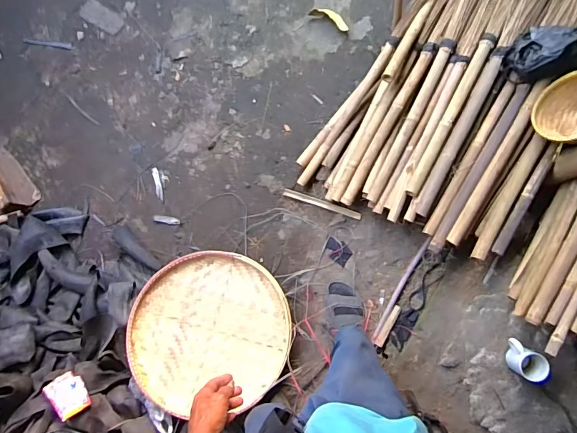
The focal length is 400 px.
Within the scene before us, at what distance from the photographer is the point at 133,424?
124.3 centimetres

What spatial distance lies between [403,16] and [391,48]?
0.14 meters

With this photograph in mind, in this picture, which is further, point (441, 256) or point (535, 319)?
point (441, 256)

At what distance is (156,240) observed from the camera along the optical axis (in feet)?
4.80

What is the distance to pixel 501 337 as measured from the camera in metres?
1.21

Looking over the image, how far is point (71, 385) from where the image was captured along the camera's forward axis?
1208 mm

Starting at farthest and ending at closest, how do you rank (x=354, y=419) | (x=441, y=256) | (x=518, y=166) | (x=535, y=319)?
(x=441, y=256) > (x=518, y=166) > (x=535, y=319) > (x=354, y=419)

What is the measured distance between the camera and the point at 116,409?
125.6 centimetres

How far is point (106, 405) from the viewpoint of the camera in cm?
124.5

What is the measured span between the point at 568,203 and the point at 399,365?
0.69 metres

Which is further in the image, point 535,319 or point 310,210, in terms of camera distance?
point 310,210

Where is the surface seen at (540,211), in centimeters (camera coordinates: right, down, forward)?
(78.4, -1.7, 125.1)

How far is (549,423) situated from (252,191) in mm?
1174

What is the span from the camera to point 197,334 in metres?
1.37

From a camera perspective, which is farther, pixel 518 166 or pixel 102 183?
pixel 102 183

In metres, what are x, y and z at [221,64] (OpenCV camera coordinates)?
(-0.264, -0.595, 1.558)

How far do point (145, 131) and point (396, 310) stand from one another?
44.65 inches

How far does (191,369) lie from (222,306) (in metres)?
0.23

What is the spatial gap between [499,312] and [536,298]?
150 millimetres

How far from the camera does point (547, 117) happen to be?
1.14 metres

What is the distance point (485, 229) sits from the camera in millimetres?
1184

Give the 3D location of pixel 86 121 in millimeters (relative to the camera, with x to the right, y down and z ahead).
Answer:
(-786, -369, 1543)

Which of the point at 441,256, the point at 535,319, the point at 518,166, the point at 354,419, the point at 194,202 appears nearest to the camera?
the point at 354,419
